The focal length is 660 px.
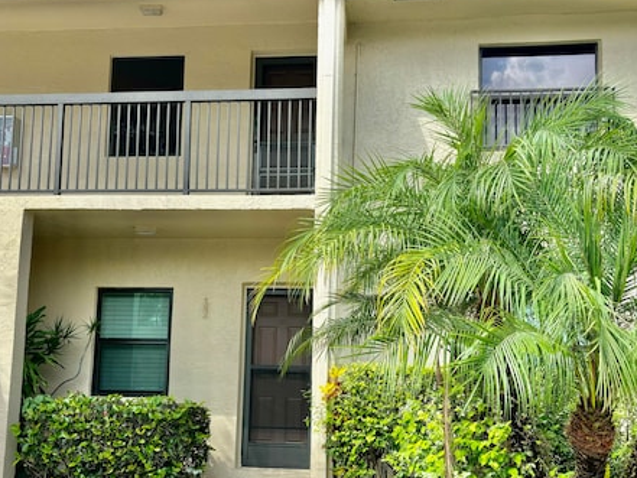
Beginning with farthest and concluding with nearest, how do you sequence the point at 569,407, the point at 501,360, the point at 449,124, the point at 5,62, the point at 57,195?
the point at 5,62 > the point at 57,195 > the point at 449,124 > the point at 569,407 > the point at 501,360

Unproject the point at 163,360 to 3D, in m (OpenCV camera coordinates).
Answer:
(-2.18, 1.71, 9.15)

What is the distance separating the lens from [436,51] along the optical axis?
9.12m

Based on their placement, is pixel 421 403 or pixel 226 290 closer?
pixel 421 403

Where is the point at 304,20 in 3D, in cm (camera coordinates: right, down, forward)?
(-20, -299, 924)

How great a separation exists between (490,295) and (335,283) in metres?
2.78

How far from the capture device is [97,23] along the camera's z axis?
31.1 ft

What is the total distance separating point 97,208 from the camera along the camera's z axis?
7.90 m

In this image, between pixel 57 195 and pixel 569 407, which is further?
pixel 57 195

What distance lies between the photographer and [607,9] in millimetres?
8853

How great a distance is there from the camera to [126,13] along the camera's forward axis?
9067 millimetres

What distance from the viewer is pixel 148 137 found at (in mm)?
8649

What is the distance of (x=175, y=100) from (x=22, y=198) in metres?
2.20

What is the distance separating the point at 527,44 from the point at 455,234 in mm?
5583

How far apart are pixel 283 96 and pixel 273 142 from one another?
1.33 metres

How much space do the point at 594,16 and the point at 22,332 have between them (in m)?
8.38

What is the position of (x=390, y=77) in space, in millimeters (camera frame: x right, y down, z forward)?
(986, -2199, 9118)

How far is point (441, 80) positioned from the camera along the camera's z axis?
9.04 meters

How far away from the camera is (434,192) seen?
4649mm

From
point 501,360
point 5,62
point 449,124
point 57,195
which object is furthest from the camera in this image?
point 5,62

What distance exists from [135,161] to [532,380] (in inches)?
284

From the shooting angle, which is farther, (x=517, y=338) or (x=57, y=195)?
(x=57, y=195)

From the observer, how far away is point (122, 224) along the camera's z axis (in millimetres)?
8575
